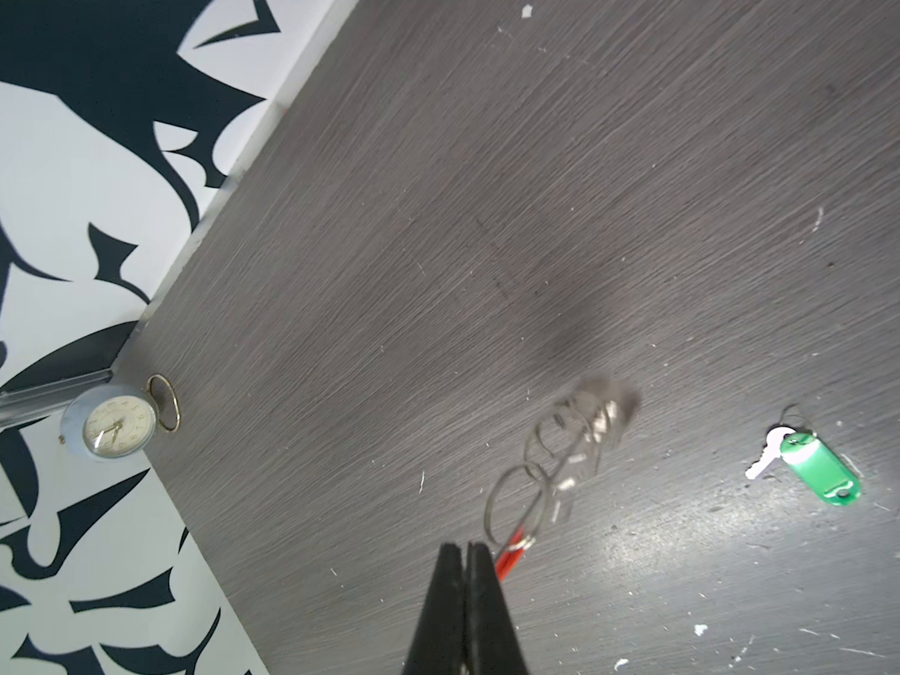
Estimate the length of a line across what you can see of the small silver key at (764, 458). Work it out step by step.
Actual span ~ 3.7 cm
Endpoints: (753, 478), (784, 427)
Apparent span = sqrt((784 - 753)**2 + (478 - 427)**2) = 60 px
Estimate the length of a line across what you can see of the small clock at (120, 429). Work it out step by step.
Actual span ~ 8.6 cm
Endpoints: (109, 383), (127, 455)
Apparent span = sqrt((127 - 109)**2 + (455 - 383)**2) = 74 px
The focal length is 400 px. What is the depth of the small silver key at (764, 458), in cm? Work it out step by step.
Distance = focal length * actual span / apparent span = 400 * 3.7 / 60 = 24.7 cm
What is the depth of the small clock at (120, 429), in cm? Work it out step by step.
Distance = focal length * actual span / apparent span = 400 * 8.6 / 74 = 46.5 cm
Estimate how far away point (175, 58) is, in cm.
31.7
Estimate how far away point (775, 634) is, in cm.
27.7
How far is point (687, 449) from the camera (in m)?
0.277
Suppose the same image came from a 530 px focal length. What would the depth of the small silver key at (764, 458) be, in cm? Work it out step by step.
Distance = focal length * actual span / apparent span = 530 * 3.7 / 60 = 32.7 cm
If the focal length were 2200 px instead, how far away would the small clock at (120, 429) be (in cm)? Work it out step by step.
Distance = focal length * actual span / apparent span = 2200 * 8.6 / 74 = 255.7 cm
